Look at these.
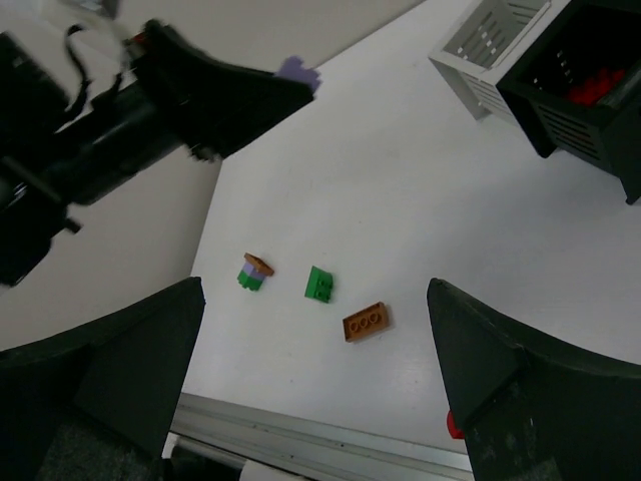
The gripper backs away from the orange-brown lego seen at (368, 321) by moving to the left.
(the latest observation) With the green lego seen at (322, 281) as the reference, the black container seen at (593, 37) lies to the right in the picture.
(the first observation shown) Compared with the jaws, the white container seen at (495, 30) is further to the right in the image.
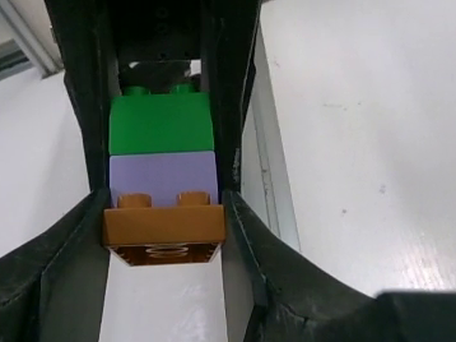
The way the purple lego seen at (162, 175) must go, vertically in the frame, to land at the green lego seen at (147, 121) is up.
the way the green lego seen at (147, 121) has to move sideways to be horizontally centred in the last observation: right.
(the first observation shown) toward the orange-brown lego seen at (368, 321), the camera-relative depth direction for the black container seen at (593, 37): farther
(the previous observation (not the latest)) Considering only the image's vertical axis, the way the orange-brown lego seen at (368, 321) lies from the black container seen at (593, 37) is down.
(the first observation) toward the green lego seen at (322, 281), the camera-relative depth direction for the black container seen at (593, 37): farther
